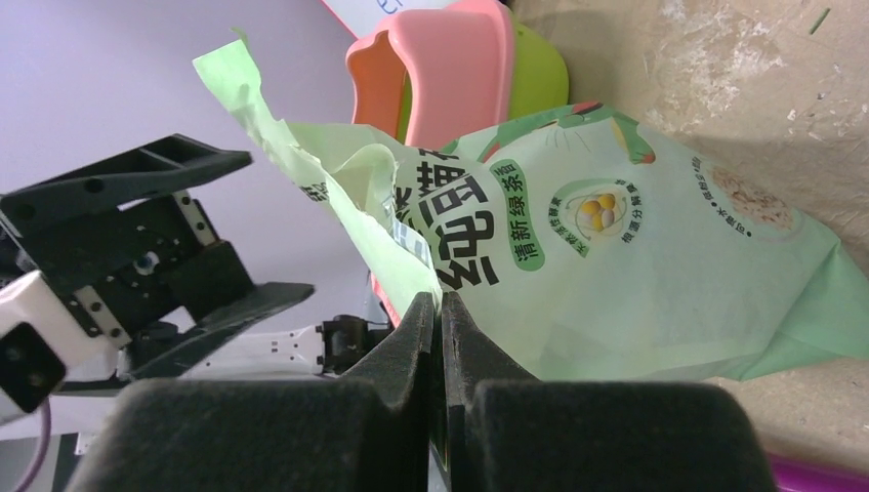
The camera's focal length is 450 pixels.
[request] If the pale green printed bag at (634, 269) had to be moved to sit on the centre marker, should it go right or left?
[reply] left
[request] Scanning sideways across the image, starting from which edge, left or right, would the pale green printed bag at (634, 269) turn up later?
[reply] left
